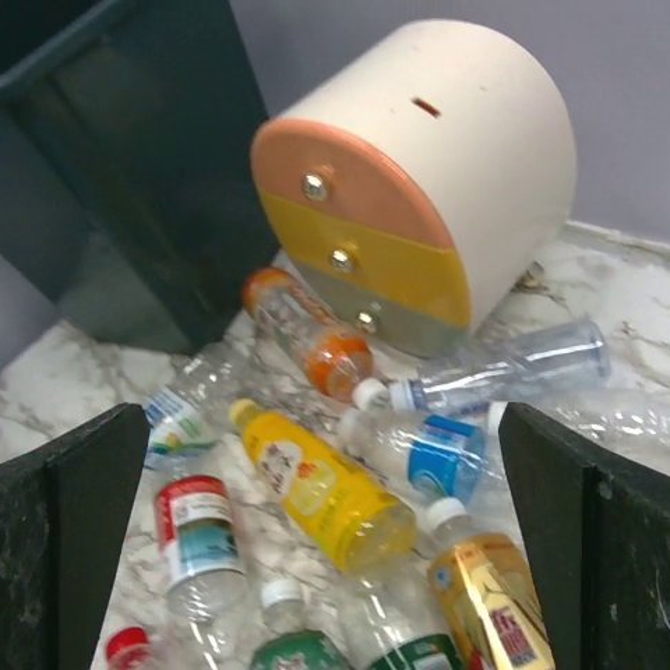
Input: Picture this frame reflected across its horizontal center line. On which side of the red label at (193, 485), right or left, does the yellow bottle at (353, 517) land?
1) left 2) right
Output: 2)
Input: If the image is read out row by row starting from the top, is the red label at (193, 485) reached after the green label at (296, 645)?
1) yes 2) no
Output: 2)
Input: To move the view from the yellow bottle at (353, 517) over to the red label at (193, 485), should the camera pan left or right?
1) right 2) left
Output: 2)
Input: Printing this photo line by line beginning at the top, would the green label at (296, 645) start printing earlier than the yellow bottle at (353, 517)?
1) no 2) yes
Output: 1)
